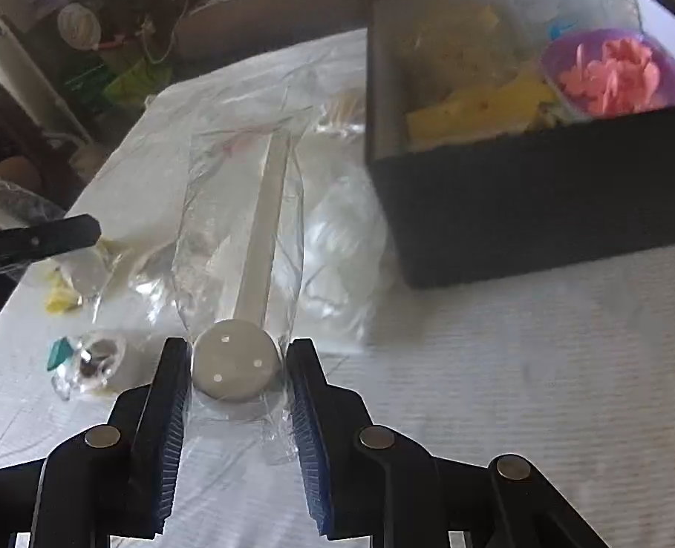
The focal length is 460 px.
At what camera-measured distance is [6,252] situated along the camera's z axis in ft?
0.51

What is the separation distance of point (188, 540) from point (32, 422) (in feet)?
0.78

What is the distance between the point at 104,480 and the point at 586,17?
504 mm

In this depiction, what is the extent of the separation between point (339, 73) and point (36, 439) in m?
0.59

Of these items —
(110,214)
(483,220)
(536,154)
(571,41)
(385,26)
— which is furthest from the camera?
(110,214)

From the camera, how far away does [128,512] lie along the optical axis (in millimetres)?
64

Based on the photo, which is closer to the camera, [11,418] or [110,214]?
[11,418]

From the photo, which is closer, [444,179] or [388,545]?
[388,545]

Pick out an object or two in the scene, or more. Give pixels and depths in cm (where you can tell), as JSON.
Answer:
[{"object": "black box", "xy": [566, 190], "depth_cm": 25.9}, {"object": "clear sleeve", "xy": [240, 212]}]

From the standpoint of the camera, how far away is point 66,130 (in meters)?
1.39

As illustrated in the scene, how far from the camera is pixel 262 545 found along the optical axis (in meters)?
0.25

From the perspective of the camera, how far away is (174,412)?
0.09 meters

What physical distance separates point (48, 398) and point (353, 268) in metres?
0.34

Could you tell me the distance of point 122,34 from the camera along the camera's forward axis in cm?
147.2

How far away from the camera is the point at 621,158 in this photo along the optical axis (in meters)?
0.23

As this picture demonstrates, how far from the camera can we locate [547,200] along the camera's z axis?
0.27m

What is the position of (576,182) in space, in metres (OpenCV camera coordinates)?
(0.152, -0.051, 0.253)

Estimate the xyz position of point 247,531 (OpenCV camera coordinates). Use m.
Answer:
(-0.049, 0.171, 0.263)
